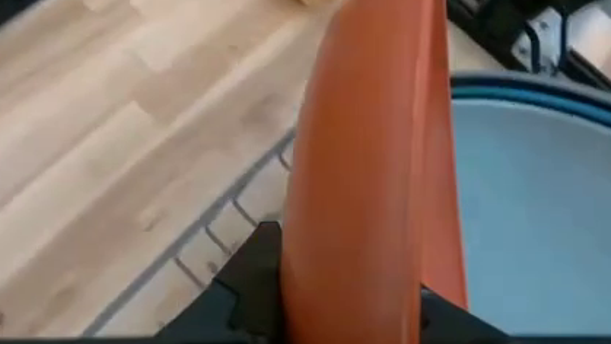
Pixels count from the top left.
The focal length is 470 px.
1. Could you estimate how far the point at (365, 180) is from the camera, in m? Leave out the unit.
0.067
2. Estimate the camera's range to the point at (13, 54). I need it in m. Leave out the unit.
0.416
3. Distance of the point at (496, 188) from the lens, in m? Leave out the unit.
0.303
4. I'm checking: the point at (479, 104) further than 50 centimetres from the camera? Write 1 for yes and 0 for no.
0
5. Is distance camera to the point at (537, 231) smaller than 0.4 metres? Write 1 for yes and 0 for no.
1
